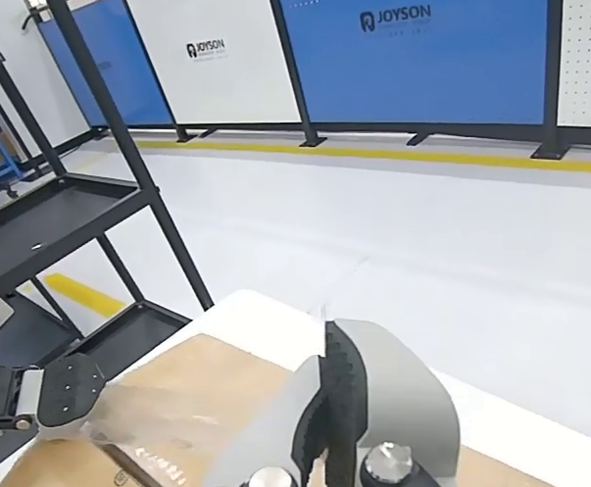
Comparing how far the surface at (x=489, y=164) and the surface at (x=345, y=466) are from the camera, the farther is the surface at (x=489, y=164).
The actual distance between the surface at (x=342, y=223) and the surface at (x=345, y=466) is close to 1.96 metres.
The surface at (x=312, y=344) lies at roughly 0.60 metres from the camera.
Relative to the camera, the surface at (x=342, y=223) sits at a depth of 2.04 metres.
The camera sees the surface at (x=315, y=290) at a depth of 1.68 metres.
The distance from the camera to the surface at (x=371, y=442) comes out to 0.08 metres.
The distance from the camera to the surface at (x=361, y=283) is 1.65 metres.
